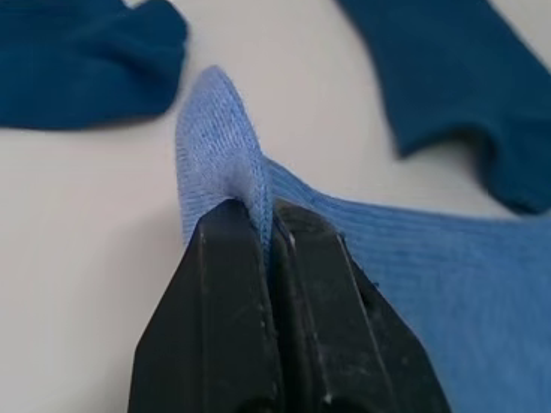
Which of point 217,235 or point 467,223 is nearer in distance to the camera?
point 217,235

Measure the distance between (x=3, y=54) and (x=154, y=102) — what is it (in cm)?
6.1

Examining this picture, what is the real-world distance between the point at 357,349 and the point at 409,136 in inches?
6.43

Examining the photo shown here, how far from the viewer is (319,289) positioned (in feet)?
0.23

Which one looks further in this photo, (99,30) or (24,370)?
(99,30)

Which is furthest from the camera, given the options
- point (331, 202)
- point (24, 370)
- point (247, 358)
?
point (331, 202)

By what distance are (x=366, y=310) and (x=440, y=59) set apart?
210 millimetres

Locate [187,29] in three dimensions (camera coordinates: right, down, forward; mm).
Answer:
(-36, -73, 237)

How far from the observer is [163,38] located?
22.7cm

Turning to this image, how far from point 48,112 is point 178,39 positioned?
64mm

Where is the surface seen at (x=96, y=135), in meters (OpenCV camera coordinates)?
(-0.060, -0.024, 0.193)

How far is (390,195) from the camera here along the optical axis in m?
0.20

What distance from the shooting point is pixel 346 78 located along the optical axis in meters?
0.24

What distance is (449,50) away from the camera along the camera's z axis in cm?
26.7

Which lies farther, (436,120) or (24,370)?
(436,120)

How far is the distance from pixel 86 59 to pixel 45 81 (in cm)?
1.8

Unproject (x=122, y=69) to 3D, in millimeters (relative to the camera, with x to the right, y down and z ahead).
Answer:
(-56, -50, 209)

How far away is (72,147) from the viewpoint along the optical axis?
0.19 meters

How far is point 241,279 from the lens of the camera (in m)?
0.07

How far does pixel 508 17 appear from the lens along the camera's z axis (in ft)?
1.02

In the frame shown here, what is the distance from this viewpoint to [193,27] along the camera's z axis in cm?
25.1

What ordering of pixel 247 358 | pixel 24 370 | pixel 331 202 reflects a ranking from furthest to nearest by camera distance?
pixel 331 202 → pixel 24 370 → pixel 247 358

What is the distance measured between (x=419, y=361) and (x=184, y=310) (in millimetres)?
26
